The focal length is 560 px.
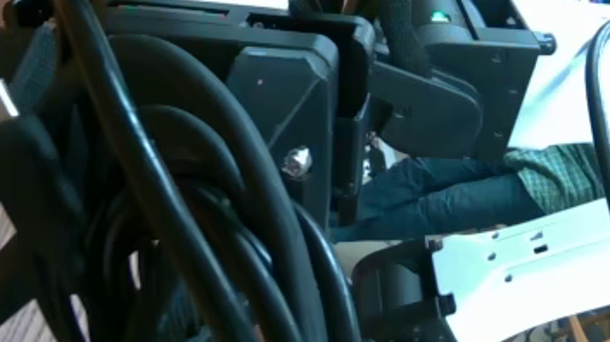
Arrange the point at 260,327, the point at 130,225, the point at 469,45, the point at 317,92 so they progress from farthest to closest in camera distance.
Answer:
the point at 469,45 > the point at 317,92 > the point at 130,225 > the point at 260,327

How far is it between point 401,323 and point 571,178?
1.18 metres

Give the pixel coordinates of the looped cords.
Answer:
(197, 216)

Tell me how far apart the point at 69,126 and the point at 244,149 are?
0.04 m

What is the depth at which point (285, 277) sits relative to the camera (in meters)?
0.08

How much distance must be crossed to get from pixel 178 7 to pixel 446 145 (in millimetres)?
125

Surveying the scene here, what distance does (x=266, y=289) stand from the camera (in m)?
0.08

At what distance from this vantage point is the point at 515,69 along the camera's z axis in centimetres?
21.6

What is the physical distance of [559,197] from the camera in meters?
1.36

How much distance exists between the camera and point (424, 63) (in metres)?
0.21

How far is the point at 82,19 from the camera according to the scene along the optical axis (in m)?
0.10

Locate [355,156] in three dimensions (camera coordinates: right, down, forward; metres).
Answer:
(0.015, -0.004, 0.163)

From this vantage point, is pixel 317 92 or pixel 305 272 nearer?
pixel 305 272

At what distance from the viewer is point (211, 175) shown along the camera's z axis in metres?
0.09

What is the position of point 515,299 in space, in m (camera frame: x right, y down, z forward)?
(0.125, 0.076, 0.324)

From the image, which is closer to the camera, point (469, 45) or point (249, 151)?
point (249, 151)

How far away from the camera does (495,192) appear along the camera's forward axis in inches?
59.17

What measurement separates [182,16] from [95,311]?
0.07m
